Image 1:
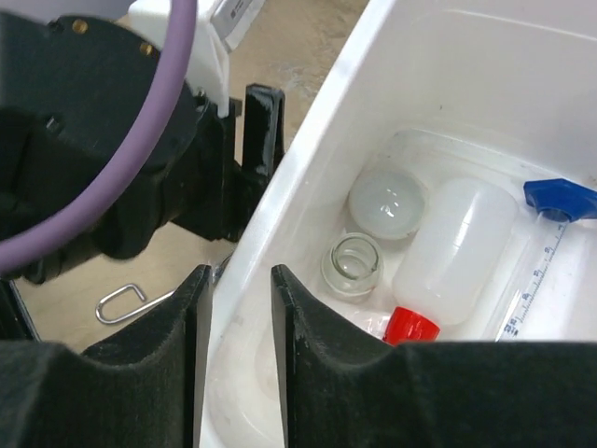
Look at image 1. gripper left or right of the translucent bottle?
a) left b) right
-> a) left
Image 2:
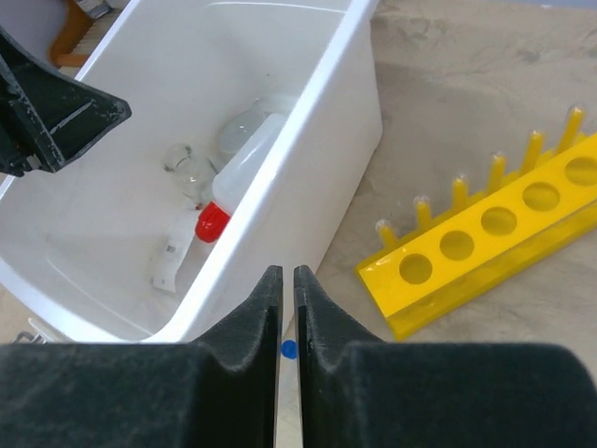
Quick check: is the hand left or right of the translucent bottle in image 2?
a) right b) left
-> a) right
